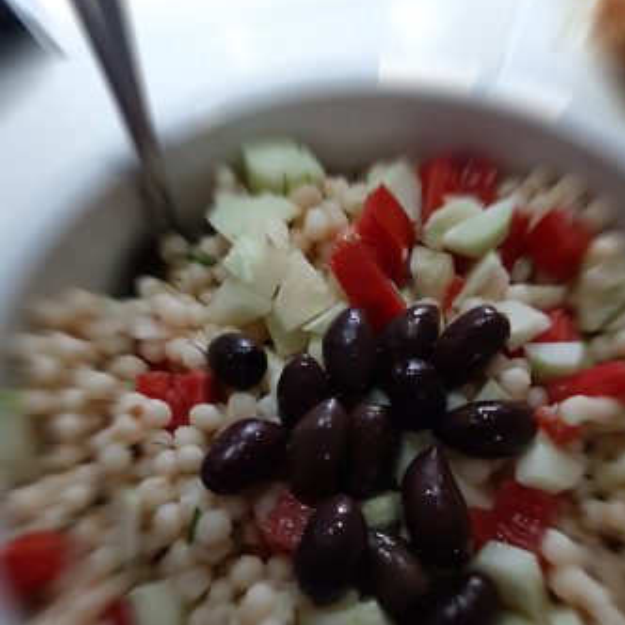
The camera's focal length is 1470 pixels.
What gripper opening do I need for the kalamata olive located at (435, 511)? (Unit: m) 0.011 m
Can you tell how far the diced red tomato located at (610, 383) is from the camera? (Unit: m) 0.292 m
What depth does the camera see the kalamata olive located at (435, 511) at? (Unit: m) 0.267 m
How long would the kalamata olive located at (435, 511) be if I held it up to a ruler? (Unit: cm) 2.1 cm
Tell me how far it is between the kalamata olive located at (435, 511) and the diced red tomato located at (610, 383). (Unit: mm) 50 mm
